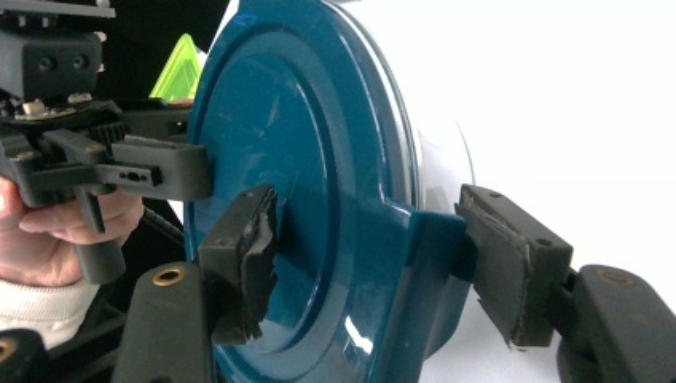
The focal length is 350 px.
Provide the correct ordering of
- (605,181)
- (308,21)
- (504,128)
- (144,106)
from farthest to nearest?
(144,106)
(504,128)
(605,181)
(308,21)

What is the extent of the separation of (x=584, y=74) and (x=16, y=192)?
250 mm

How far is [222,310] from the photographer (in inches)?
2.63

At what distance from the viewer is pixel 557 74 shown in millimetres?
141

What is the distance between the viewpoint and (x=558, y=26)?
0.145m

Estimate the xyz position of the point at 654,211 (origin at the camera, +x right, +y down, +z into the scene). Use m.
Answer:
(0.101, 0.006, 0.109)

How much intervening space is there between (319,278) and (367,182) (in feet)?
0.090

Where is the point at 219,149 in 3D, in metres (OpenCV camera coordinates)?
(-0.051, -0.018, 0.150)

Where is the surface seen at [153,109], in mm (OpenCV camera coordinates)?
(-115, -51, 217)

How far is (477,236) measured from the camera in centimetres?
8.2

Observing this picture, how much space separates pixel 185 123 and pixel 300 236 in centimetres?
15.2

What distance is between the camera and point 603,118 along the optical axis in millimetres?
125

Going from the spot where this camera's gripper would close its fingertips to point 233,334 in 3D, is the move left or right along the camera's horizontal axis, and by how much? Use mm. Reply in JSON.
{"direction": "left", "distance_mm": 29}

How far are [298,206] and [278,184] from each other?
13mm

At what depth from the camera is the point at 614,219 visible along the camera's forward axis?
0.380 ft

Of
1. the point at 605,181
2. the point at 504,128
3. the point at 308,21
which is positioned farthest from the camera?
the point at 504,128

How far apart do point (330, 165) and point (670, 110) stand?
0.117m

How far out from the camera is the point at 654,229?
108mm

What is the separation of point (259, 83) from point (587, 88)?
123mm

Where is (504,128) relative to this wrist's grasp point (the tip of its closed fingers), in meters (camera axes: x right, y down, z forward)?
(0.064, -0.034, 0.038)

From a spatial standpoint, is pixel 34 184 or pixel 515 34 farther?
pixel 515 34

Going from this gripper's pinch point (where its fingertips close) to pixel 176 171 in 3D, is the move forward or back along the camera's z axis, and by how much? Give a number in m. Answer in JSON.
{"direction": "forward", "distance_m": 0.029}

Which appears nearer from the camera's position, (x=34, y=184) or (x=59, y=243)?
(x=34, y=184)

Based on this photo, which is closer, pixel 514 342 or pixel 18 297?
pixel 514 342

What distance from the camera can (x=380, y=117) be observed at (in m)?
0.071

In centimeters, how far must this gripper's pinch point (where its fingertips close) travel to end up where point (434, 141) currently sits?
8.0

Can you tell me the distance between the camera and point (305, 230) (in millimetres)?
88
